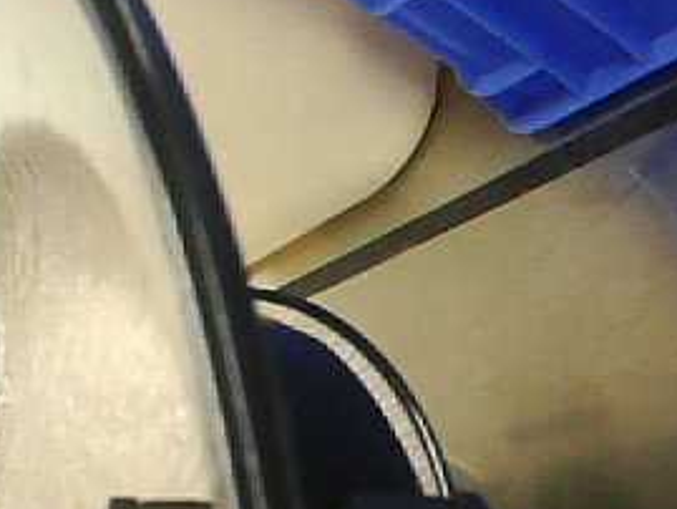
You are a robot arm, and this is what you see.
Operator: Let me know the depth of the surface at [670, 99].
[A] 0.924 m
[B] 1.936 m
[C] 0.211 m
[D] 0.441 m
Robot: D
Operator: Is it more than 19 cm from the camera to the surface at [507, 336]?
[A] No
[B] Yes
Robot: B
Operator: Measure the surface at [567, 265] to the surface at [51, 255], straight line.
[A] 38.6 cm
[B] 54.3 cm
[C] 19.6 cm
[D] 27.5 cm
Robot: D
